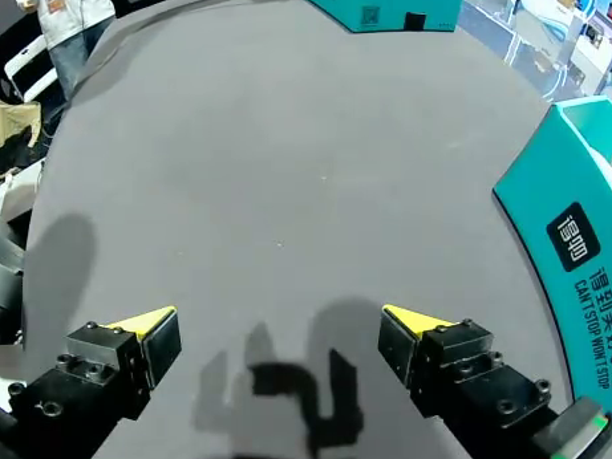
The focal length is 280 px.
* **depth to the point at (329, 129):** 33 cm
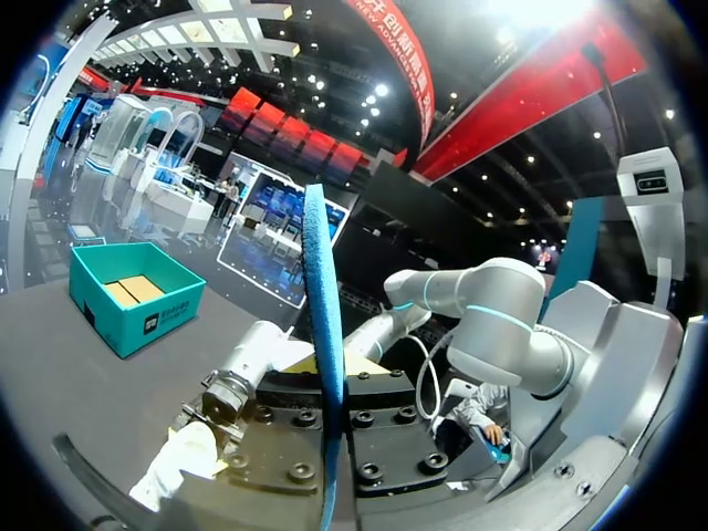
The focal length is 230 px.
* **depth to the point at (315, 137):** 625 cm
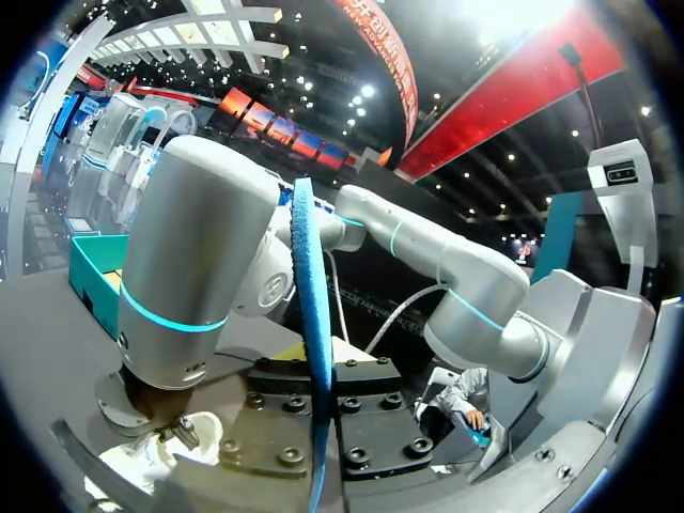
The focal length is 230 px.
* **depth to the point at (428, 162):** 498 cm
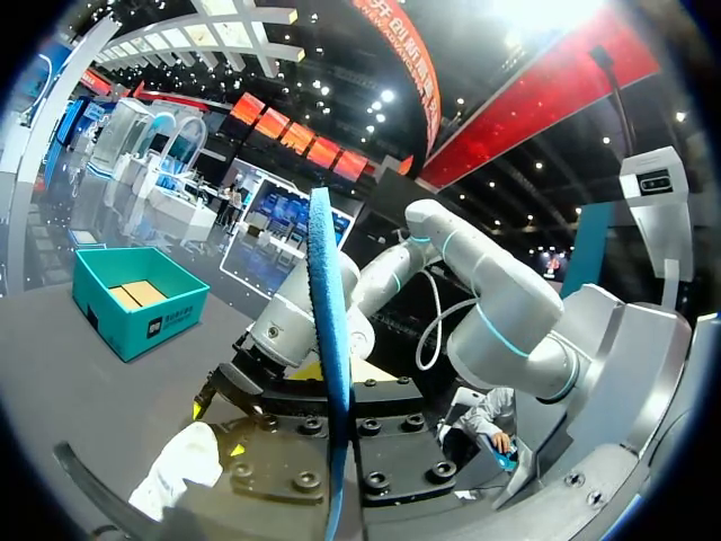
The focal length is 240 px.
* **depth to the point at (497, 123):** 288 cm
